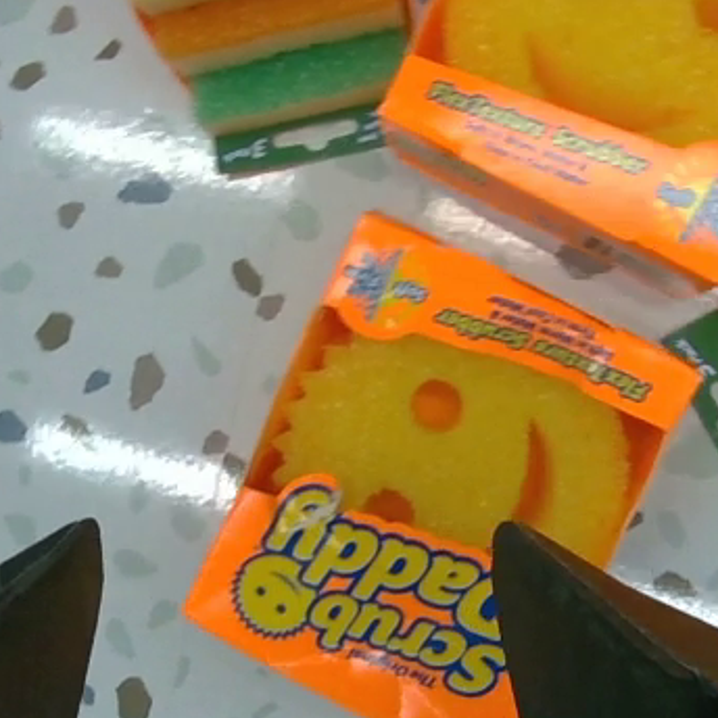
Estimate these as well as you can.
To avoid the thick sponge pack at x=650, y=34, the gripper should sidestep left.
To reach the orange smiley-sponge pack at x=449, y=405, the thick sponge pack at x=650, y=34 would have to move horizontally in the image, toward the left.
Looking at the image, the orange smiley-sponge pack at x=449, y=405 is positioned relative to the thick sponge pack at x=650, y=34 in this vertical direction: down.
